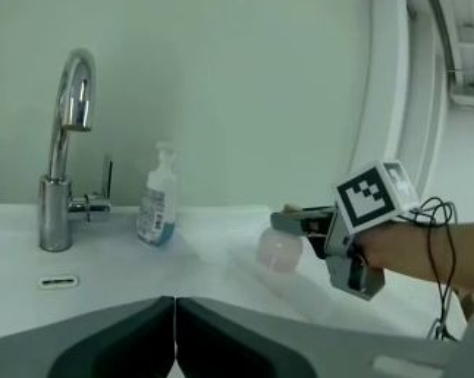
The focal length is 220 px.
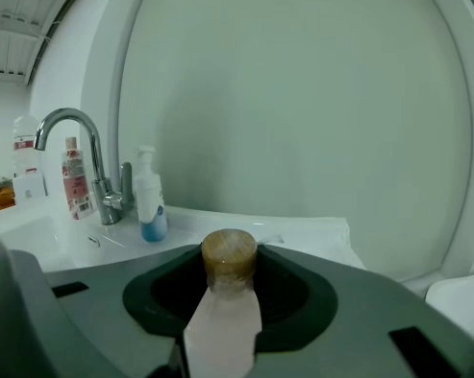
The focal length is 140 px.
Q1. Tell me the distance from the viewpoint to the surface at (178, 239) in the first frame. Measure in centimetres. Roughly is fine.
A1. 40 cm, roughly.

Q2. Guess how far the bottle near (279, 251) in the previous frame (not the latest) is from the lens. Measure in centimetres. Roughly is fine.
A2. That's 39 cm.

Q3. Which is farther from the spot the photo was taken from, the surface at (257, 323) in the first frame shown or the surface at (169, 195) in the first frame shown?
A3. The surface at (169, 195) in the first frame shown, I'd say.

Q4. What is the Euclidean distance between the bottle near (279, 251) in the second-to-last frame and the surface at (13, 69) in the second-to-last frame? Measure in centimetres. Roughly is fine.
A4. Around 62 cm.

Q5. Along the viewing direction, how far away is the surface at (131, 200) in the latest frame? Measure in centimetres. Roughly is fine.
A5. Estimated at 28 cm.

